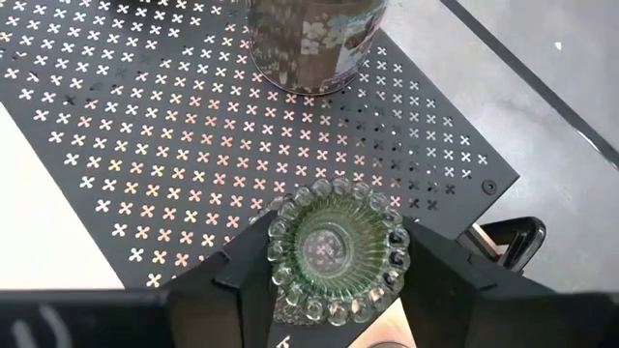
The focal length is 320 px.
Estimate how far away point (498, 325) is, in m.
0.053
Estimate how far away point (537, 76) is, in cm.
140.6
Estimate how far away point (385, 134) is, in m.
0.194
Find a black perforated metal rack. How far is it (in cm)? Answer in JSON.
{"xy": [172, 141], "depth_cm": 17.7}
